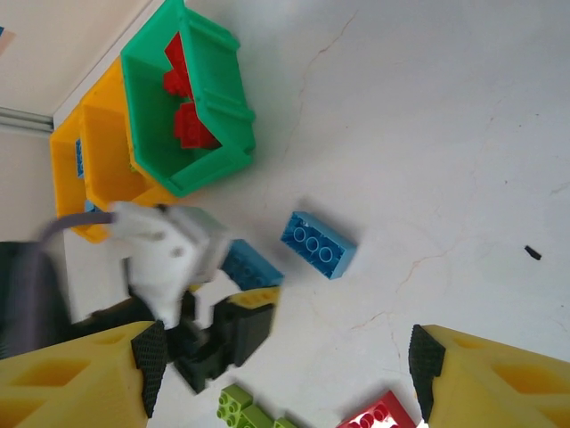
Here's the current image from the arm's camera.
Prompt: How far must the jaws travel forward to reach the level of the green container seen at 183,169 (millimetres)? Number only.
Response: 295

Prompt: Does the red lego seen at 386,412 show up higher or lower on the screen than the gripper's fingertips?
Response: lower

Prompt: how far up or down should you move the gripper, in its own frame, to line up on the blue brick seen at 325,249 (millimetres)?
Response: 91 down

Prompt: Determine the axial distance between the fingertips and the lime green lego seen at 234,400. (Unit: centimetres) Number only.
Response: 17.3

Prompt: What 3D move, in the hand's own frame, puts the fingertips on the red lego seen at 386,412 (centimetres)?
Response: 7.7 to the right, then 18.4 down, then 10.2 forward

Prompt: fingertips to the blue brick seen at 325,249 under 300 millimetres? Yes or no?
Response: yes

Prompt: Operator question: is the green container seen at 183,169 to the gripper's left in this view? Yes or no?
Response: yes

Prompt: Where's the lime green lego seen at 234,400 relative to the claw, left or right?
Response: left

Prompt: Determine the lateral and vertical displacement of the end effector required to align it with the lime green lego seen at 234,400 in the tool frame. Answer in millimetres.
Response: 55 to the left, then 272 down

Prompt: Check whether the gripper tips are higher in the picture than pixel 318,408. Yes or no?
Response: yes

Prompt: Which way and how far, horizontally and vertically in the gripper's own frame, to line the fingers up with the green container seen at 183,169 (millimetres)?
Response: 114 to the left, then 57 down

